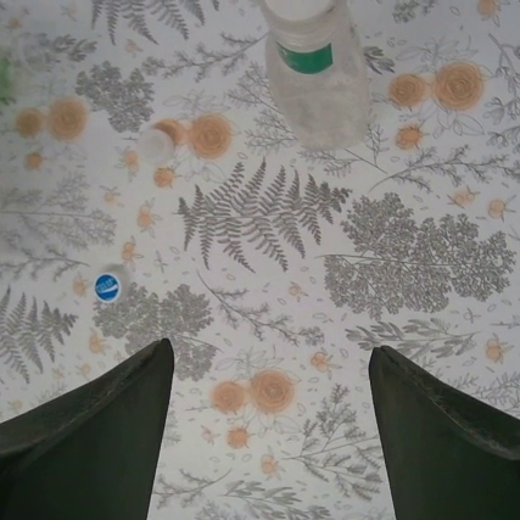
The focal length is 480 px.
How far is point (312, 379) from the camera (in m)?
0.43
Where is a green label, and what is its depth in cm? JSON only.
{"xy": [309, 63], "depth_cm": 25.8}
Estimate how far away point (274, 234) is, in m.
0.43
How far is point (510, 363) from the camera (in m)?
0.39
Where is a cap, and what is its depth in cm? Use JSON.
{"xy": [155, 145], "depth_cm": 43.4}
